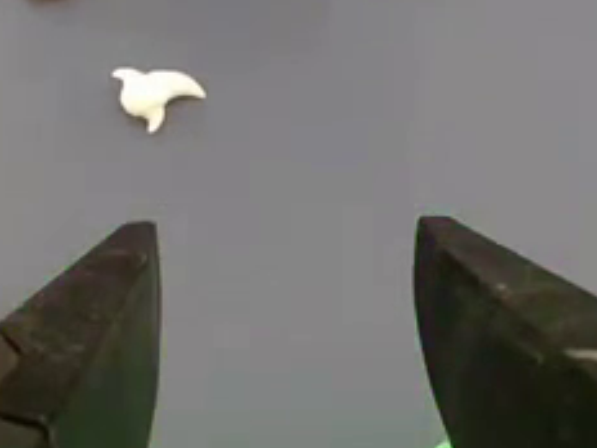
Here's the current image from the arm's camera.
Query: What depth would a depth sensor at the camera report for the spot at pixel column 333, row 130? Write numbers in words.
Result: Thirty-one centimetres.
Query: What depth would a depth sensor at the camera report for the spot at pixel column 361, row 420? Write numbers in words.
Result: Twenty-eight centimetres.
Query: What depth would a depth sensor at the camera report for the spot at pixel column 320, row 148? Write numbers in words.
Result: Thirty-one centimetres.
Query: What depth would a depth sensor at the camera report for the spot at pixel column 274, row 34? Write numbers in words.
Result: Thirty-three centimetres.
